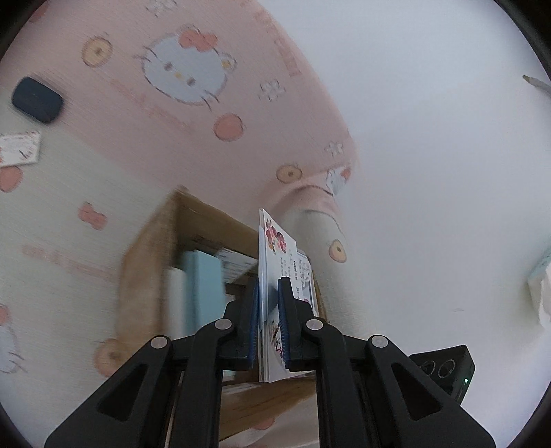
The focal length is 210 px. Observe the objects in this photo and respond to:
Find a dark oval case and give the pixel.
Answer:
[37,100]

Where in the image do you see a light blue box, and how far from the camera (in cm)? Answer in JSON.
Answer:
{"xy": [203, 286], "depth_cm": 23.1}

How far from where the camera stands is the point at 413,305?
0.421m

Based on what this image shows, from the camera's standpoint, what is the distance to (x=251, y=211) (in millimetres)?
587

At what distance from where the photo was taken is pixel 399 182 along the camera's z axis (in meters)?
0.535

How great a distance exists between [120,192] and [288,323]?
400mm

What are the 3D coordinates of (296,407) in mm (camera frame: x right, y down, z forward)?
(30, 213, 186)

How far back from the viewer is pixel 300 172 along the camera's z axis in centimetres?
57.9

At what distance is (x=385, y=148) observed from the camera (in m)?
0.580

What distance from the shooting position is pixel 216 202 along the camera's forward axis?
0.544 metres

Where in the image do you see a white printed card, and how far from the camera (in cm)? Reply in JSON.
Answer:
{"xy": [272, 241], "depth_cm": 13.8}

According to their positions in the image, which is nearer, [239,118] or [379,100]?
[239,118]

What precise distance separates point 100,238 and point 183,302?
206 mm

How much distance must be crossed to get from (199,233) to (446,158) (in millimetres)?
700

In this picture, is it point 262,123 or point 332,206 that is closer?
point 262,123

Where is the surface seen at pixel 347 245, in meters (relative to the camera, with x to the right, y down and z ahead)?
(0.194, 0.042, 0.516)

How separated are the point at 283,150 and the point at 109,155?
419mm

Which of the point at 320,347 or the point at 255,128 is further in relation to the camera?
the point at 255,128

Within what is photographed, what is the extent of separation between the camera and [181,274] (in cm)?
21.4

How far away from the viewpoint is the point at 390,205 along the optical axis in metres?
0.534

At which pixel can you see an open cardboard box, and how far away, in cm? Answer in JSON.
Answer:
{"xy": [152, 248], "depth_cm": 18.1}
